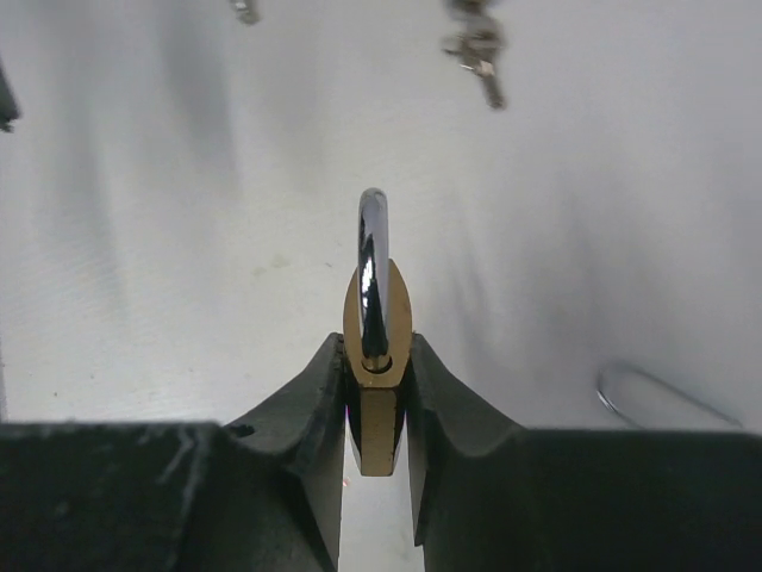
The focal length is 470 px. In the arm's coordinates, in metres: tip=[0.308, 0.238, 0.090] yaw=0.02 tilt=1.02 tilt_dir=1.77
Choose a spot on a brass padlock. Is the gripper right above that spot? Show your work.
Brass padlock: at (376, 304)
Spot straight below the gripper: (421, 343)
Gap right in the image ~ 0.014 m, after correcting for the viewing angle (in raw pixels, the point is left of the landing spot)
Gap up in the image ~ 0.009 m
Image right, in the arm's axes = (cos(yaw), sin(yaw)) = (cos(0.02), sin(0.02)) = (1.000, 0.020)
Image up, in the arm's axes = (-sin(yaw), cos(yaw)) = (-0.020, 1.000)
Move = gap right * image right + gap up * image up = 0.014 * (1.000, 0.020) + 0.009 * (-0.020, 1.000) = (0.014, 0.009) m
Target = tip + move = (0.308, 0.238) + (0.014, 0.009) = (0.322, 0.247) m
Length of the move = sqrt(0.014**2 + 0.009**2) = 0.017 m
Lined up (within 0.02 m)? 0.017 < 0.02, so yes
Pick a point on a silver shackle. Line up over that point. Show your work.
Silver shackle: at (374, 213)
Spot straight below the gripper: (421, 343)
Gap right in the image ~ 0.015 m, after correcting for the viewing angle (in raw pixels, the point is left of the landing spot)
Gap up in the image ~ 0.028 m
Image right, in the arm's axes = (cos(yaw), sin(yaw)) = (cos(0.02), sin(0.02)) = (1.000, 0.020)
Image up, in the arm's axes = (-sin(yaw), cos(yaw)) = (-0.020, 1.000)
Move = gap right * image right + gap up * image up = 0.015 * (1.000, 0.020) + 0.028 * (-0.020, 1.000) = (0.014, 0.028) m
Target = tip + move = (0.308, 0.238) + (0.014, 0.028) = (0.322, 0.266) m
Length of the move = sqrt(0.014**2 + 0.028**2) = 0.031 m
Lined up before the move (within 0.02 m)? 0.031 >= 0.02, so no
